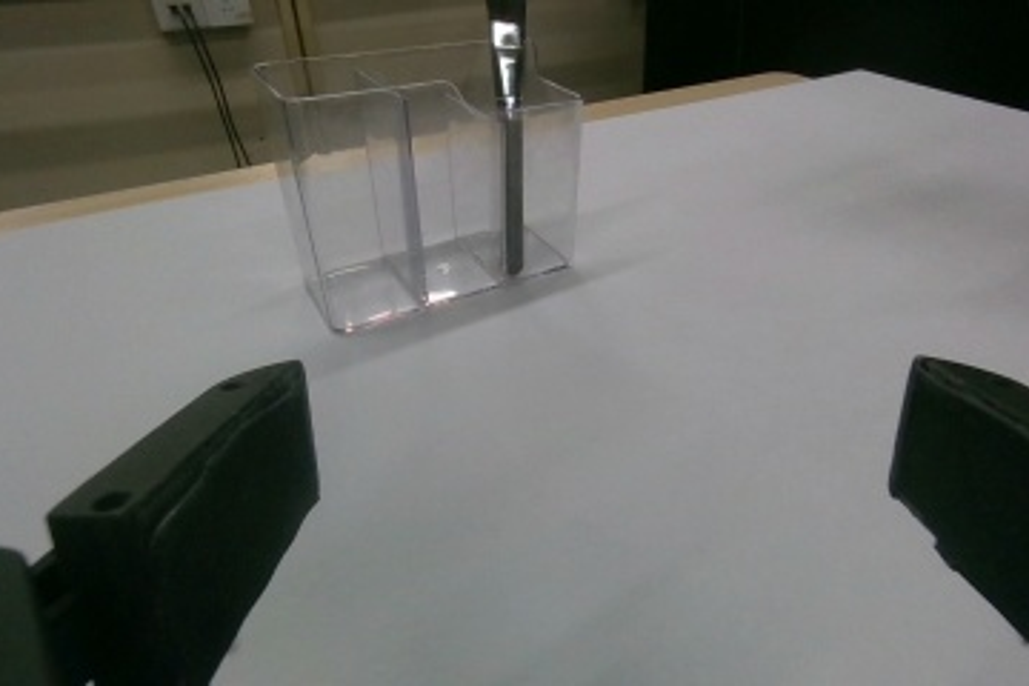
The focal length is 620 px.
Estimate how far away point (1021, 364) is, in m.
0.265
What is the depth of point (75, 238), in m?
0.341
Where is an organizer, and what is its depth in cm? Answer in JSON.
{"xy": [387, 127], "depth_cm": 23.3}
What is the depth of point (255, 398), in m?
0.077
